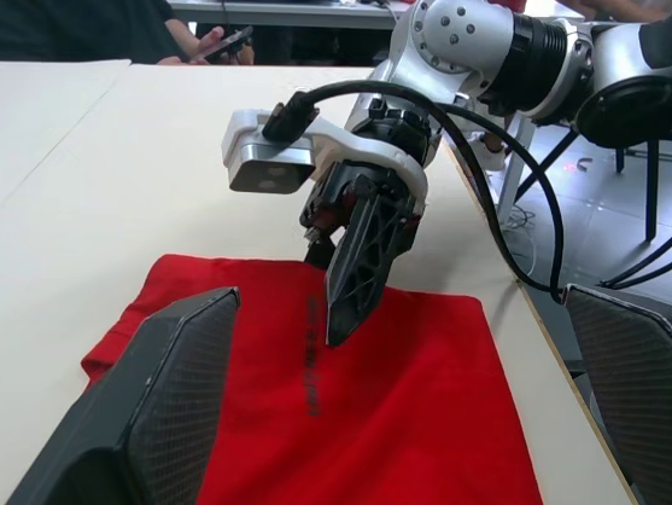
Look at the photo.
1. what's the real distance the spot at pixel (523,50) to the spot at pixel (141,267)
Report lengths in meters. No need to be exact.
0.28
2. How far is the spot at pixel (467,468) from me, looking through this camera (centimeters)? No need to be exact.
22
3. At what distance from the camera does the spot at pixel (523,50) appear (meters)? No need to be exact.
0.29
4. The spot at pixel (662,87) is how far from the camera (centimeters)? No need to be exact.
27
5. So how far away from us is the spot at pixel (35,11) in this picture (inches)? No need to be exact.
35
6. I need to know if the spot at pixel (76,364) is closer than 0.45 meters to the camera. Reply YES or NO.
YES
